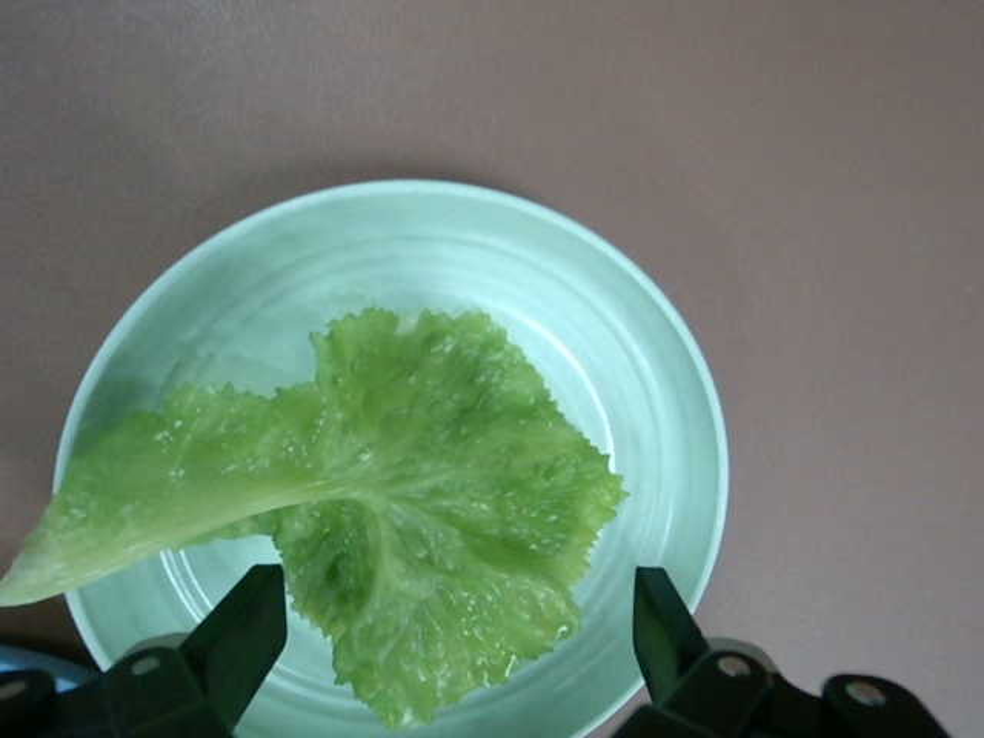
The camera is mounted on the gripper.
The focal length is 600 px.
Q: Work out the vector from the gripper's fingertips to the crinkled green lettuce, giving x, y, z in millimetres along the camera axes x right, y down, z forward.
A: (-10, -23, 21)
